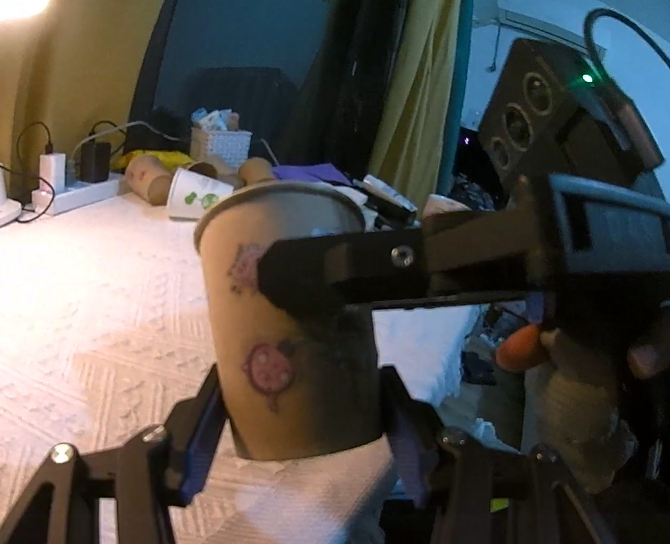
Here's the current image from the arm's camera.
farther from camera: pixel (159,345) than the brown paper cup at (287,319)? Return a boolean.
True

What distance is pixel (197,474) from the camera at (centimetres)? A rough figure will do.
7 cm

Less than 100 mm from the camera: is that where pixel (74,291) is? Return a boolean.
False

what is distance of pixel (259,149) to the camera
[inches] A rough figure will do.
26 in

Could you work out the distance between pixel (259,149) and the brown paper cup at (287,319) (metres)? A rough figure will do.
0.66 m

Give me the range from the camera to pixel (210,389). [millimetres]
93 mm

